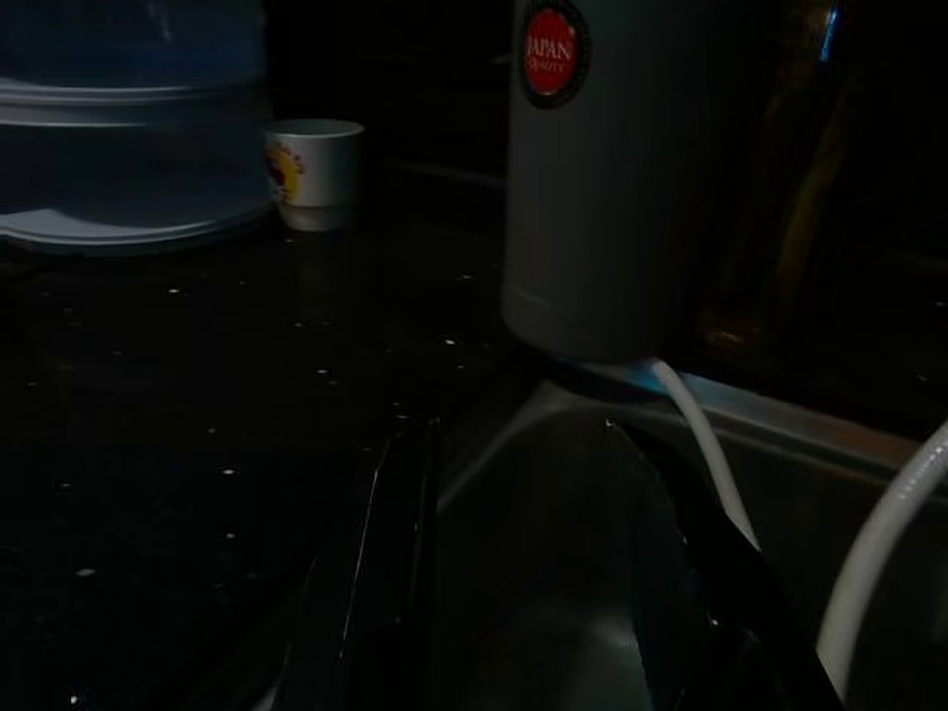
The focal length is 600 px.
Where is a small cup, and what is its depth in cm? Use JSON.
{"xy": [314, 154], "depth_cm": 47.3}
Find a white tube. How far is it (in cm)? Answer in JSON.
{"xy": [853, 588], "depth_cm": 19.6}
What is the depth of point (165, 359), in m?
0.323
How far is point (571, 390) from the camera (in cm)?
36.8
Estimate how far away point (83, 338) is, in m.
0.338
